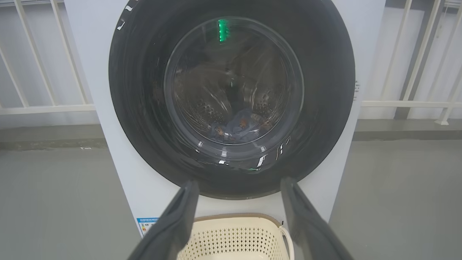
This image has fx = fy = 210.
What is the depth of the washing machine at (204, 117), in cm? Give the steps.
Actual size ≈ 58.5 cm
Edges: (99, 117), (357, 117)
Apparent size = 357 − 99 = 258 px
Depth = focal length × actual size / apparent size = 210 × 58.5 / 258 = 47.6 cm
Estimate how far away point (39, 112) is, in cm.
109.3
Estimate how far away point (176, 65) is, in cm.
41.8
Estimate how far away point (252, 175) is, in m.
0.499
